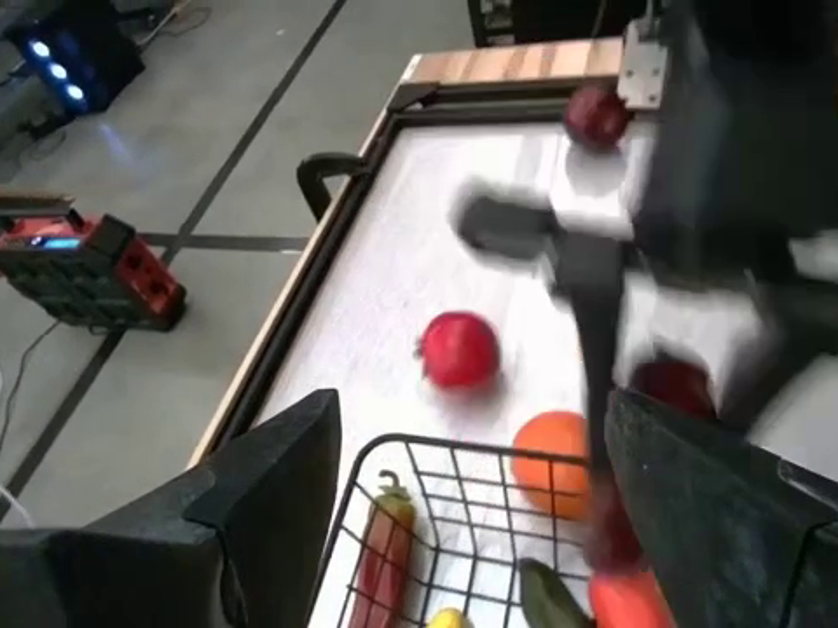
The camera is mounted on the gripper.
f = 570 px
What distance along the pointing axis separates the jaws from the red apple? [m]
0.327 m.
